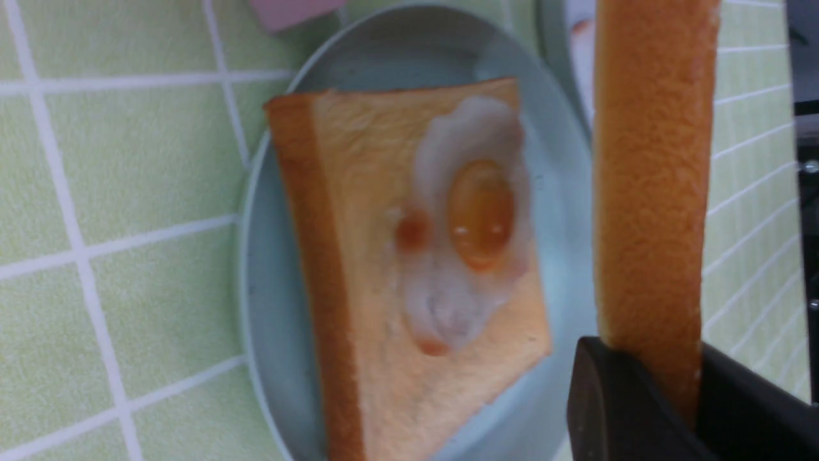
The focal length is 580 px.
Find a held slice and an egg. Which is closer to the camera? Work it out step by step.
Held slice: at (649, 192), depth ≈ 9.1 cm
Egg: at (476, 210), depth ≈ 19.4 cm
Comparison: 9.1 < 19.4
Answer: held slice
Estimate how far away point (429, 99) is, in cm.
17.6
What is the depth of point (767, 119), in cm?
57.7
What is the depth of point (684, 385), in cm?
9.9
